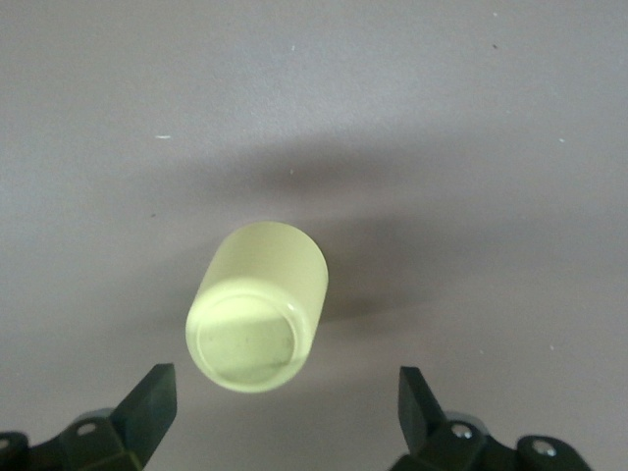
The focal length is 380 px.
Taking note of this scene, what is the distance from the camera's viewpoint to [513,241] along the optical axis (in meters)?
0.242

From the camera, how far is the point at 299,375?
0.264m

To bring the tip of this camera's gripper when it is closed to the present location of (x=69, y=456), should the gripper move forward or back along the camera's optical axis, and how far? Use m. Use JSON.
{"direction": "back", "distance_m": 0.068}

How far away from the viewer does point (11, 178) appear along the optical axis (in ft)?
0.758

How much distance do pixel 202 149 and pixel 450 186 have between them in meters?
0.153

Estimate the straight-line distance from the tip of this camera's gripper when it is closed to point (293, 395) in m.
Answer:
0.117

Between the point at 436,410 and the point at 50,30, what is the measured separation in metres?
0.270

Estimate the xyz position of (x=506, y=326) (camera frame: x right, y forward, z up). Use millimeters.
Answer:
(129, 256, -61)

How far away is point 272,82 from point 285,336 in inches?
5.65

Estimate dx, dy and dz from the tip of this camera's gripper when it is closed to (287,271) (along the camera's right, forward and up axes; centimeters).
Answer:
(-0.3, 1.7, 4.3)

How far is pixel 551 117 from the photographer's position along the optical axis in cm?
22.4

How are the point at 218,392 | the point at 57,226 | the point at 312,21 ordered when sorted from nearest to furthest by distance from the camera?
1. the point at 312,21
2. the point at 57,226
3. the point at 218,392

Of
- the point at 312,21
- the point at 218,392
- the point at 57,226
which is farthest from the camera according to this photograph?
the point at 218,392

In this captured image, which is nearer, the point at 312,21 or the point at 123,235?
the point at 312,21

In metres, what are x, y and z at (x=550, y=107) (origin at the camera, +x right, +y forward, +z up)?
(0.139, 0.223, 0.077)

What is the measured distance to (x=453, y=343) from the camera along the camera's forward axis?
259 mm

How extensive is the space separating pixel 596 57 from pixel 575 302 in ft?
0.500

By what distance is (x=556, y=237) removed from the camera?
0.242 m

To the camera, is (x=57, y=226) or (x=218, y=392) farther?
(x=218, y=392)

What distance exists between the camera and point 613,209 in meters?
0.238

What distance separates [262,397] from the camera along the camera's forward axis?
0.881 feet

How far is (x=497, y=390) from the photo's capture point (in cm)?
26.8

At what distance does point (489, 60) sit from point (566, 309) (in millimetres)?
170

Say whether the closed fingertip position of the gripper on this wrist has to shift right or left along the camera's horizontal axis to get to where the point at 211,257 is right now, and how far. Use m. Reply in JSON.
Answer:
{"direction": "left", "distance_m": 0.057}

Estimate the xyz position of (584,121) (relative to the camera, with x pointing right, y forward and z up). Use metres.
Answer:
(0.160, 0.225, 0.069)

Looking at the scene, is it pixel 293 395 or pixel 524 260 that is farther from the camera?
pixel 293 395

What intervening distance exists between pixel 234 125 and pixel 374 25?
98mm
